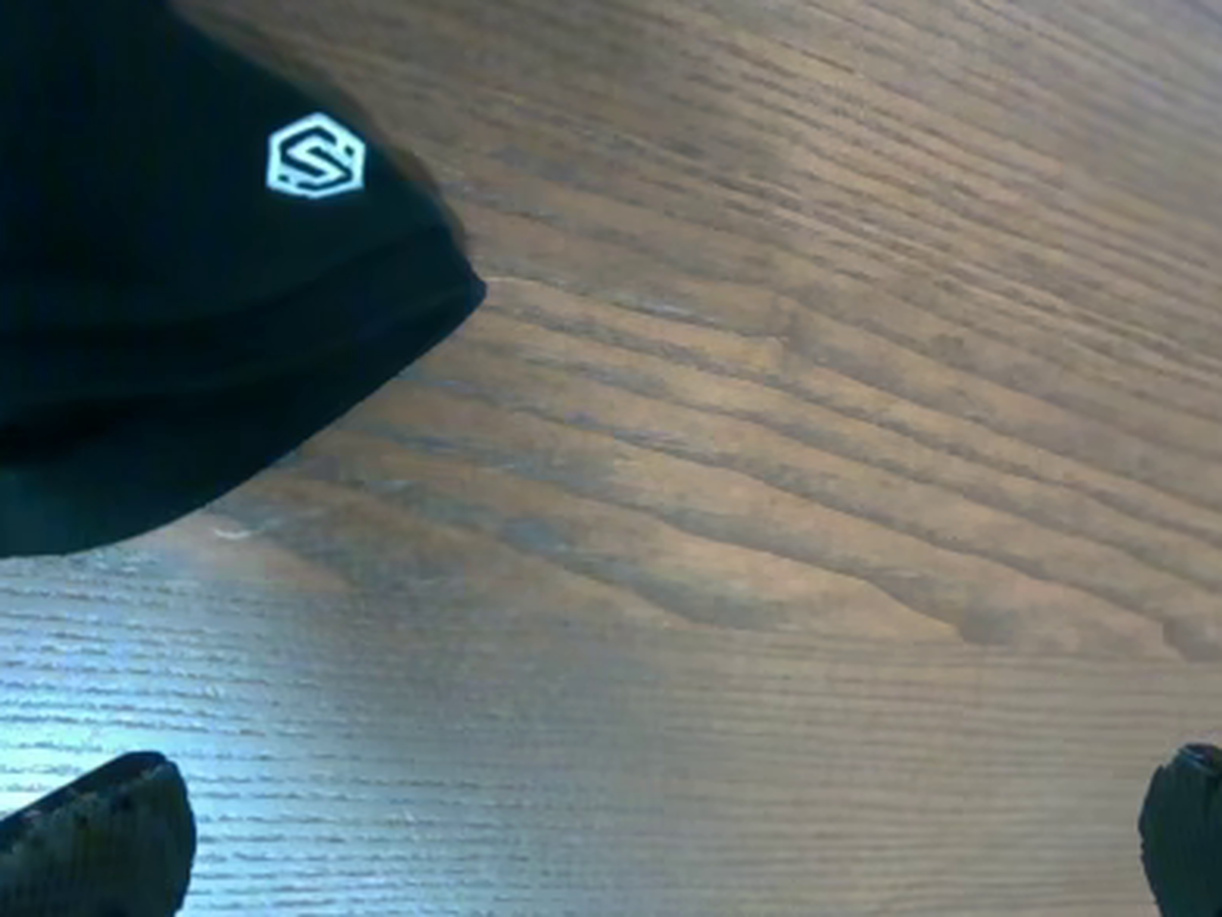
Does the small white logo have a width larger than 0.03 m? (Y/N) N
